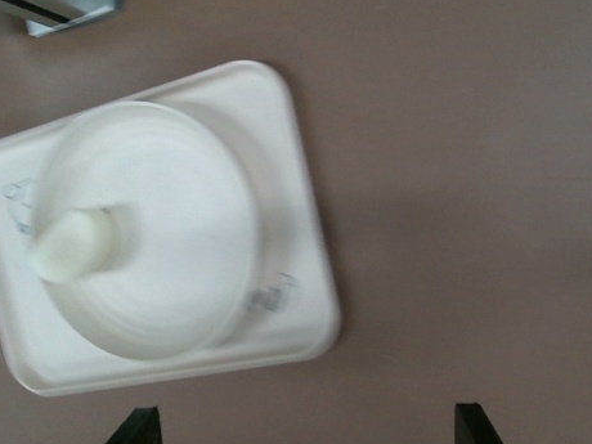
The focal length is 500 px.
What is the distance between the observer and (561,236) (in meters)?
0.31

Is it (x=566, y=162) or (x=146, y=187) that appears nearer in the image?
(x=566, y=162)

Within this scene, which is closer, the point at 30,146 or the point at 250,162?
the point at 250,162

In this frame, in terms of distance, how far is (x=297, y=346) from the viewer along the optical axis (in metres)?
0.38

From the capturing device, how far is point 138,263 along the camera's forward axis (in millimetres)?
415

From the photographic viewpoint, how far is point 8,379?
0.47 meters

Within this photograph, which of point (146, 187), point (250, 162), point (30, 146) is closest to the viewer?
point (250, 162)

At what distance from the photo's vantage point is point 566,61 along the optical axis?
30.2cm

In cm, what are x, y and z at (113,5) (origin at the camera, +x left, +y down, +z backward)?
(13.9, -16.6, -39.9)

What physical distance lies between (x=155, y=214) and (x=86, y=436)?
21.5 cm

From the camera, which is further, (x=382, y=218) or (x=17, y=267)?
(x=17, y=267)

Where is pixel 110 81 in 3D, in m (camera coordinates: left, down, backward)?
(0.147, -0.111, -0.412)

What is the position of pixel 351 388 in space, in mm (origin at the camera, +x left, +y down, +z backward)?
(-42, 125, -369)

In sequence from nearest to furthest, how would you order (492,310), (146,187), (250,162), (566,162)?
1. (566,162)
2. (492,310)
3. (250,162)
4. (146,187)

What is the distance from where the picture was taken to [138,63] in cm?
40.2

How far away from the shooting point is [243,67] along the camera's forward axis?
0.37m

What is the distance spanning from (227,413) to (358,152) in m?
0.23

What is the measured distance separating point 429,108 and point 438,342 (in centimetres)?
16.4

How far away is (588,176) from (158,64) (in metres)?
0.32

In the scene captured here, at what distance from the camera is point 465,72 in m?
0.32

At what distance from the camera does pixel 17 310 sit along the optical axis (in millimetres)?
461

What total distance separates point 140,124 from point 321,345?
22.0 cm

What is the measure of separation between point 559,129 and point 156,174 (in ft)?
0.97
